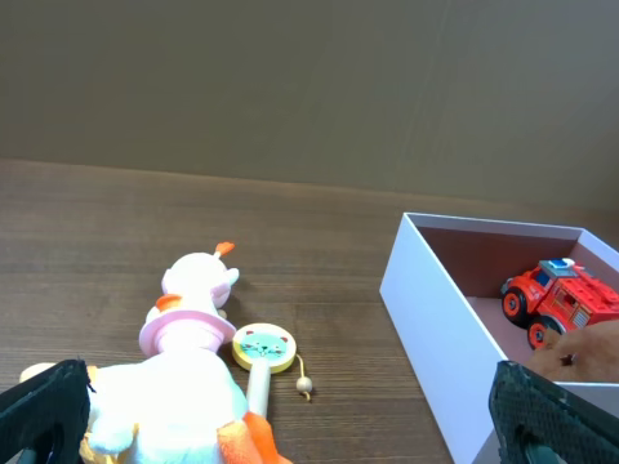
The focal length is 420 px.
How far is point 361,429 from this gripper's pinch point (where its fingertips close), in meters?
0.218

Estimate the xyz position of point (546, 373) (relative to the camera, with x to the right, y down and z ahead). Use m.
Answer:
(0.164, 0.098, 0.295)

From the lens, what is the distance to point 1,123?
536 mm

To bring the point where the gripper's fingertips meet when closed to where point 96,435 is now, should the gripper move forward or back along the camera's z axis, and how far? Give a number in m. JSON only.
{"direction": "forward", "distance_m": 0.081}

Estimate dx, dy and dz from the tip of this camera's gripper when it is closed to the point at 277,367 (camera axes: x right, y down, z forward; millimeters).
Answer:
(-19, 67, 214)

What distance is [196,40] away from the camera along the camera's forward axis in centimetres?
51.9

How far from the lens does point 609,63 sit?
1.997 feet

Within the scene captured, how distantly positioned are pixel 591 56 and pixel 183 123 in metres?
0.577

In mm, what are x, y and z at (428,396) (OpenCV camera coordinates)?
(88, 121, 311)

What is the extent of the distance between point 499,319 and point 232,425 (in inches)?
12.60

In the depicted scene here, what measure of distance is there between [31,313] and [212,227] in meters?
0.207

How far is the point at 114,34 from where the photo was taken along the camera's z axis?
19.74 inches

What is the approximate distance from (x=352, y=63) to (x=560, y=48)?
11.46 inches

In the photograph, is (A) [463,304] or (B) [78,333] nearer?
(A) [463,304]

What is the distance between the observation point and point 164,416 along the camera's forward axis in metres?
0.186

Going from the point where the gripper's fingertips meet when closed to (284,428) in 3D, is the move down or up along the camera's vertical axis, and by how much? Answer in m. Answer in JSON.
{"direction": "down", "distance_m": 0.096}

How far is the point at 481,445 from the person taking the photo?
24.3 cm

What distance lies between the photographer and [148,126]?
0.566m

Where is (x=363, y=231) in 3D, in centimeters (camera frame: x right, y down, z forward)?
(6.7, -0.1, 53.7)

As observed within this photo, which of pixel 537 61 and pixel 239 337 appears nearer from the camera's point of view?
pixel 239 337

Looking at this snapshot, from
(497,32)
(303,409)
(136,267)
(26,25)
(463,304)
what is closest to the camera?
(463,304)

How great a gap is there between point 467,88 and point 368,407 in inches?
18.90

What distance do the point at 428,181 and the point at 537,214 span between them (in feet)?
0.596

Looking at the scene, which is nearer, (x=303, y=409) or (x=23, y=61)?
(x=303, y=409)

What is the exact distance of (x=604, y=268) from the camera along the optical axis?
38.6 centimetres

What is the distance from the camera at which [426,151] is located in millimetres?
643

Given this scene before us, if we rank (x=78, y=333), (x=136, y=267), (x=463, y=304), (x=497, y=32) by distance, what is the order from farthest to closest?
1. (x=497, y=32)
2. (x=136, y=267)
3. (x=78, y=333)
4. (x=463, y=304)
